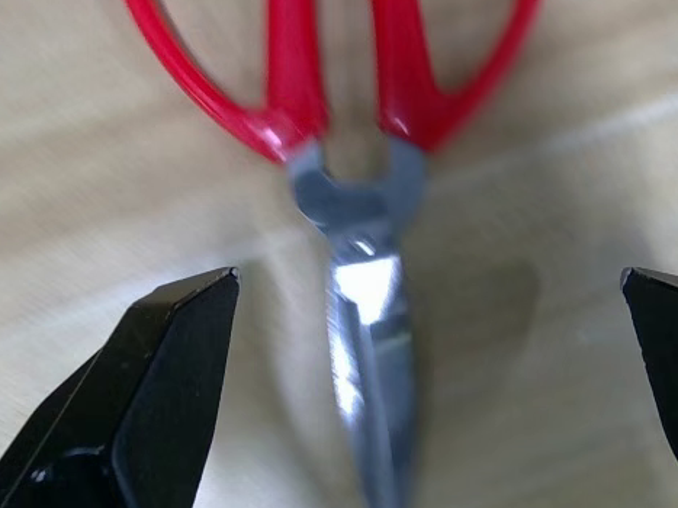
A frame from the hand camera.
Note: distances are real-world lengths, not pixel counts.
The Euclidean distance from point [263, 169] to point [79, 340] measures 5 centimeters.
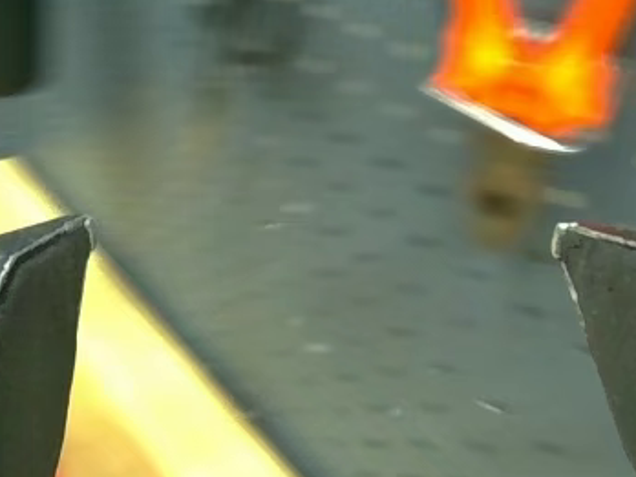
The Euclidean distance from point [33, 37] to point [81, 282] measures 31 centimeters.
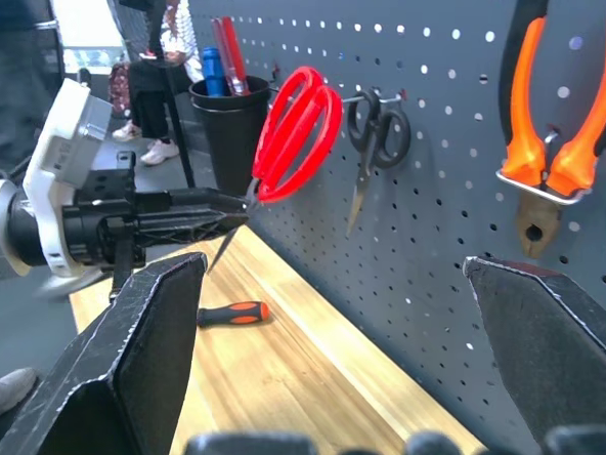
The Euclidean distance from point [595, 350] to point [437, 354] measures 33 centimeters.
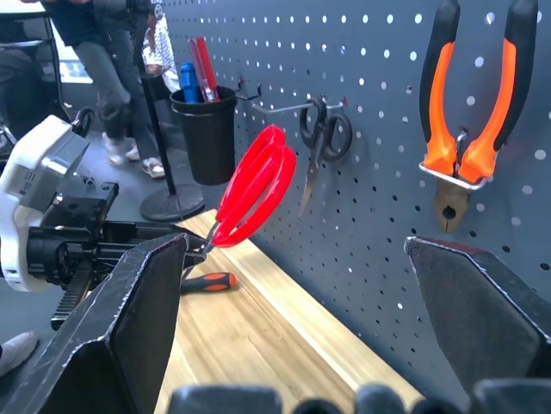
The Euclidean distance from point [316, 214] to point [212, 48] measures 29 centimeters.
